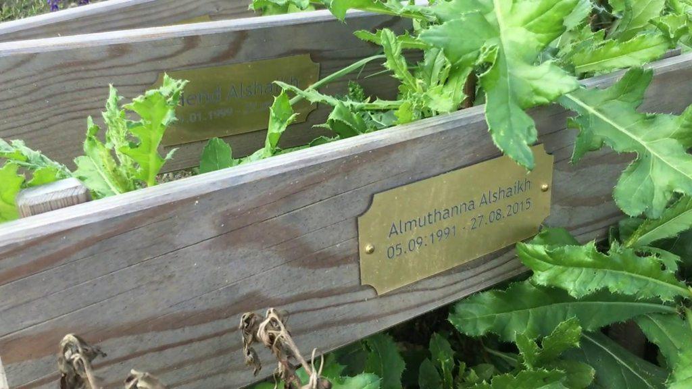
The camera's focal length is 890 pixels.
**Which has more distance from the camera: the engraved brass nameplate located at (452, 220) or the plant stem located at (338, 75)?**
the plant stem

**Along its longest axis, how long is the engraved brass nameplate located at (452, 220)?**
5.6 in

**The green leaf located at (542, 310) or the dried brown stem located at (279, 349): which one is nearer the camera?**
the dried brown stem

**How wide is the plant stem located at (338, 75) from the gripper's point of view?**
0.2 in

